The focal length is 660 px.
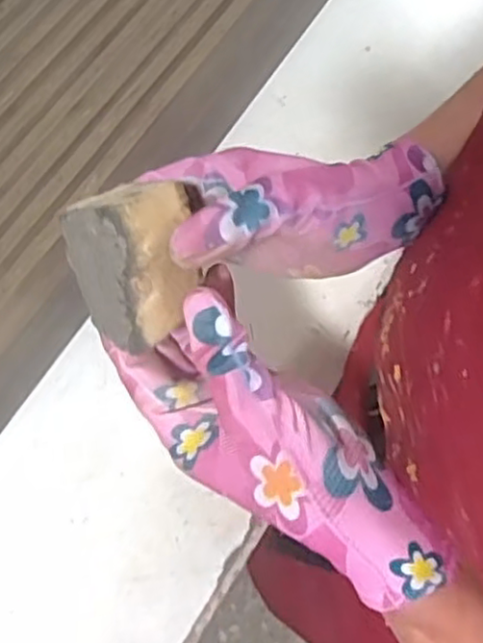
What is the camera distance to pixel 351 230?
0.312m

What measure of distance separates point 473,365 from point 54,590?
33.1 cm

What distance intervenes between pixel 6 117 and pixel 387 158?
0.263m

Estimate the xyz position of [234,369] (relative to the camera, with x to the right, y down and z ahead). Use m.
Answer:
(-0.004, 0.016, 0.288)

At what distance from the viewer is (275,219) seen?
0.287m

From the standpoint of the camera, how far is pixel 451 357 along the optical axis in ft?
0.784

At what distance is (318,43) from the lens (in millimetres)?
530

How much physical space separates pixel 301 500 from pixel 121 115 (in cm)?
27.7

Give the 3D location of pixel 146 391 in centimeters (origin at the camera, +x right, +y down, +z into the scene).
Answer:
(-4.3, 2.8, 31.0)

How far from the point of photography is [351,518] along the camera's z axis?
298 millimetres

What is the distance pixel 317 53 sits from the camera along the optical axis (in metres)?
0.530

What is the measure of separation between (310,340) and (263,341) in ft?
0.113

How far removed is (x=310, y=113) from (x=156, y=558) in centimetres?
34.0

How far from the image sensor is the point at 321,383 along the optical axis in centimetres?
50.3

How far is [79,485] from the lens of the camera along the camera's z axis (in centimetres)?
46.3

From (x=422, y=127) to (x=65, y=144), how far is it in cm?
23.4

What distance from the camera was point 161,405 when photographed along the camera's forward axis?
1.014 feet

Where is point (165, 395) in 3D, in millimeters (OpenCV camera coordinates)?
(-35, 29, 310)
